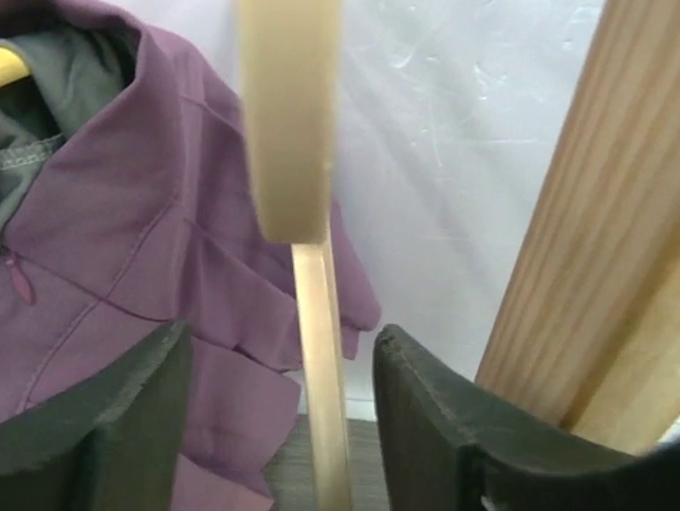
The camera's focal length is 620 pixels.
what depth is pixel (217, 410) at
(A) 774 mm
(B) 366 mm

(B)

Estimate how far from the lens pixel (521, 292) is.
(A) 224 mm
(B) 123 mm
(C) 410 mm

(B)

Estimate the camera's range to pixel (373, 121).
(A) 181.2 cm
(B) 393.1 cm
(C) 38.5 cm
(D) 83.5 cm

(C)

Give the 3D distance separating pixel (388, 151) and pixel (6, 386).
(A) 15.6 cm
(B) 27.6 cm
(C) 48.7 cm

(B)

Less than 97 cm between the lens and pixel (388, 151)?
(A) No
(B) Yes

(B)

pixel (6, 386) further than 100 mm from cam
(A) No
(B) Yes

(B)

